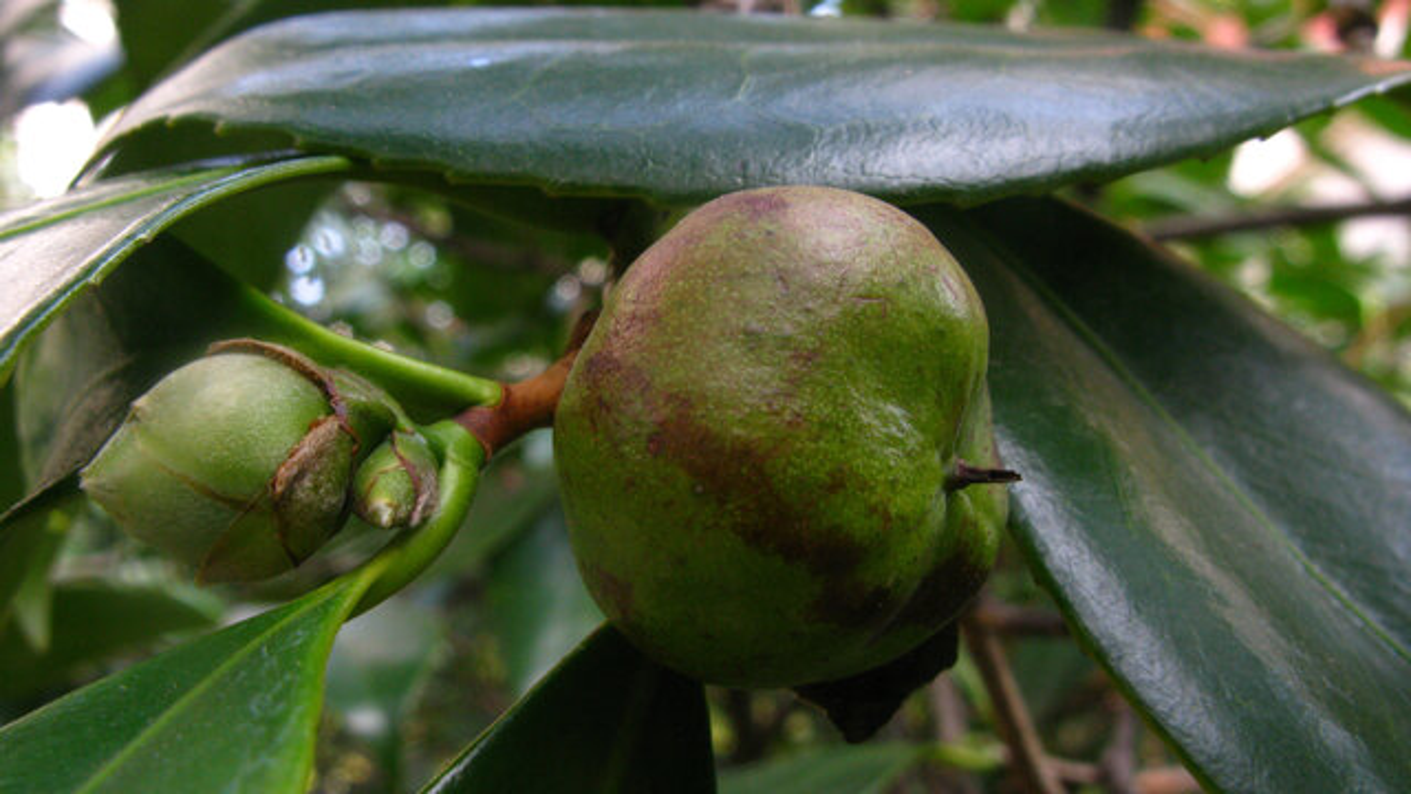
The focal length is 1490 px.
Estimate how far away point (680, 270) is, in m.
0.103
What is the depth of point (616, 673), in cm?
12.2
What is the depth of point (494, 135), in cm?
11.8
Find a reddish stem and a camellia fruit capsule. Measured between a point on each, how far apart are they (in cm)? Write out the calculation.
Reddish stem: at (525, 398), depth ≈ 11.7 cm
Camellia fruit capsule: at (783, 440), depth ≈ 9.6 cm
Gap across the image ≈ 1.9 cm
Depth gap = 11.7 - 9.6 = 2.1 cm
Straight-line distance = √(gap across the image² + depth gap²) = √(1.9² + 2.1²) = 2.8 cm
